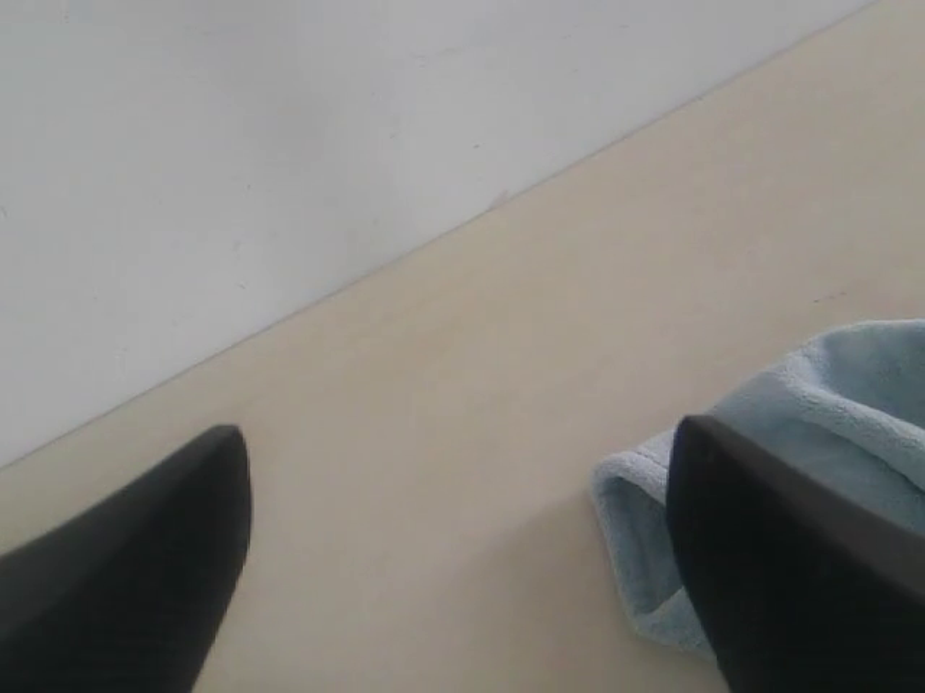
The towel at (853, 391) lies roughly 334 mm from the fingertips.
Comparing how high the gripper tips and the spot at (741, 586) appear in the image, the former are higher.
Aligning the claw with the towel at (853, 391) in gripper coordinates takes 207 mm to the right and 101 mm down.
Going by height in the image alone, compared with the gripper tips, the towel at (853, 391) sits higher.
